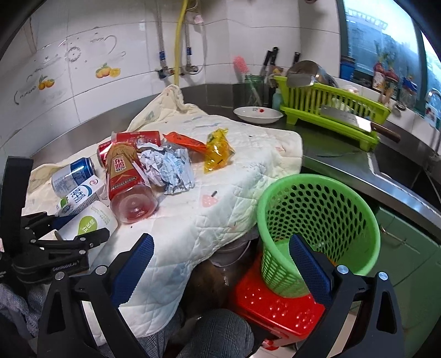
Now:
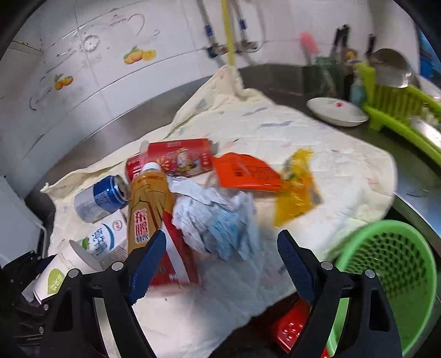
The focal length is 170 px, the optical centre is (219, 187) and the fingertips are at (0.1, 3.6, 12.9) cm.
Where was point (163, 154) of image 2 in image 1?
[128, 138]
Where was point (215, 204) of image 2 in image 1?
[166, 150]
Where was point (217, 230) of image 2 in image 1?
[167, 162]
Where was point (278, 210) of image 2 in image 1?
[206, 165]
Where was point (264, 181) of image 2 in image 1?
[196, 144]
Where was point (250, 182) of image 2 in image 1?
[187, 143]
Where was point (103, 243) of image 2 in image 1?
[81, 195]
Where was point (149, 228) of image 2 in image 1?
[125, 163]
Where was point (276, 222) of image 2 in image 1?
[205, 172]
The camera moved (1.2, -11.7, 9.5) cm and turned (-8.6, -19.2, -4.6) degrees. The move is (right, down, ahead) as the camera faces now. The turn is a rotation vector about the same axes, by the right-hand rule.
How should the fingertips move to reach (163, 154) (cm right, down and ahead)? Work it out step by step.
In image 1: (128, 138)
Lens distortion: too large to triangulate
Depth by eye ≈ 25.4 cm
Right of the camera ≈ -8.8 cm
Down from the camera ≈ -5.3 cm
From the fingertips = (right, down, depth) - fingertips = (-8.8, -5.3, 25.4) - (0.1, 3.6, 12.9) = (-8.9, -8.9, 12.5) cm
Between the fingers? no
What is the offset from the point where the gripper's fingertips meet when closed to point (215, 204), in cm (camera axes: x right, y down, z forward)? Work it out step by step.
In image 1: (166, 150)
Lens distortion: small
Without the rotation = (166, 150) rotated by (8.6, 19.2, 4.6) degrees = (228, 122)
Shift in y = 122 - 204 = -82 px
Pixels from centre = 122 - 187 = -65 px
Depth = (focal length · move down - pixels from centre · move ahead) / shift = (170 · (-11.7) - (-65) · 9.5) / (-82) = (-1989 - (-617.5)) / (-82) = -1371.5 / (-82) = 16.7 cm
Right of the camera = (x - centre x) · depth / focal length = (215 - 219) · 16.7 / 170 = -0.4 cm
Down from the camera = (y - centre y) · depth / focal length = (204 - 187) · 16.7 / 170 = 1.7 cm
From the fingertips = (right, down, depth) - fingertips = (-0.4, 1.7, 16.7) - (0.1, 3.6, 12.9) = (-0.5, -1.9, 3.8) cm
Between the fingers? no
